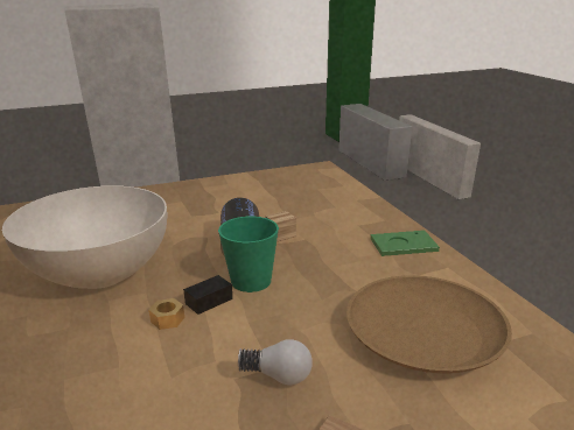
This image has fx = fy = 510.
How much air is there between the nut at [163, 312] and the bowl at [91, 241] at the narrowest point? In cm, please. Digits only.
6.1
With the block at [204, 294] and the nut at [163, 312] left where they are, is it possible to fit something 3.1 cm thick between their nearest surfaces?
No.
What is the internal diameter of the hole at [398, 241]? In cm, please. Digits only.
3.1
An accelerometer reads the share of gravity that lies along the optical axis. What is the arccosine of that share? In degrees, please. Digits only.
66
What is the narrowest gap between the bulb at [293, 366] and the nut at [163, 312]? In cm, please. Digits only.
12.1
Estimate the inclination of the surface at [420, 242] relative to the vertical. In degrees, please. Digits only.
88
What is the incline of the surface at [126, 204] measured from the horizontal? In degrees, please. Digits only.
73
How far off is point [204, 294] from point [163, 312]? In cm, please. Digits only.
6.0
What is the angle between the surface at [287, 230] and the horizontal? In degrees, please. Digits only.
90
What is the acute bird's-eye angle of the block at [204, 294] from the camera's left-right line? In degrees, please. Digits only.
41
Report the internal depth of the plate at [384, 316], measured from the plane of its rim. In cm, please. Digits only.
2.1
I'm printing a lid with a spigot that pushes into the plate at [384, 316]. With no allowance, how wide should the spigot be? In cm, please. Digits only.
18.7
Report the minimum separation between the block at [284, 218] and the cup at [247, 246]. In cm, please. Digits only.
9.3
